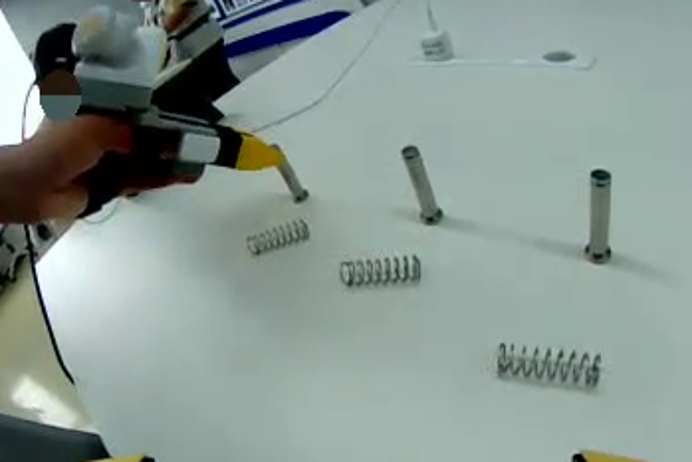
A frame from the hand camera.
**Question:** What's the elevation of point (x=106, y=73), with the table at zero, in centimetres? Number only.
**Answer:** 18.7

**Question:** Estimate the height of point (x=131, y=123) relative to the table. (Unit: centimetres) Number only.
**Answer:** 14.7

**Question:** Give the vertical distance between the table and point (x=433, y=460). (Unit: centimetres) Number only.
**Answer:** 0.0

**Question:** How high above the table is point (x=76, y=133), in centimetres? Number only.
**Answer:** 16.6

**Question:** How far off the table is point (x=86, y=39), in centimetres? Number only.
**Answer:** 21.7

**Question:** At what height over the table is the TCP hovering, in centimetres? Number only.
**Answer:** 6.1

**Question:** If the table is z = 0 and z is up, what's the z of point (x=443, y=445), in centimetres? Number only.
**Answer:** 0.0

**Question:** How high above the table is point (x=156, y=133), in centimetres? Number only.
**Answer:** 13.1

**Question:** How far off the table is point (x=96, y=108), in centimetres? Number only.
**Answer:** 17.0

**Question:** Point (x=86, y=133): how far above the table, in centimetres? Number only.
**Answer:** 16.2

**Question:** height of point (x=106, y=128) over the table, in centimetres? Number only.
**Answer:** 15.5

